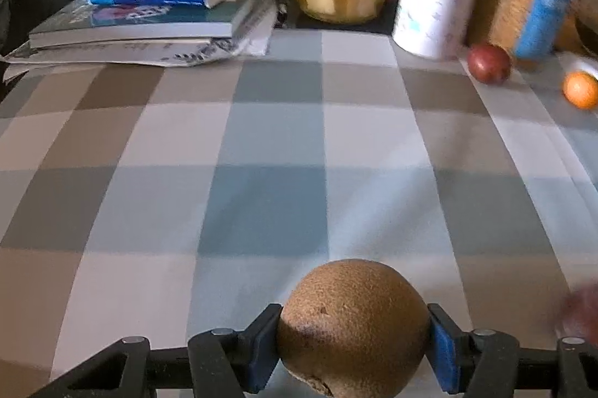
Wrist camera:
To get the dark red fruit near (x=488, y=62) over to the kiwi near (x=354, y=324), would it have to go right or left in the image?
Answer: Left.
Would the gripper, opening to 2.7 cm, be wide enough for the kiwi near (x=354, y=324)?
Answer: No.
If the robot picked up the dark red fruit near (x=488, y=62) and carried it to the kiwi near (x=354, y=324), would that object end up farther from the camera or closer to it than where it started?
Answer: Closer.
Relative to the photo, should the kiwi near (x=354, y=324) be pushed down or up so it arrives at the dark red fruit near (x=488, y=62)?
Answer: Up.
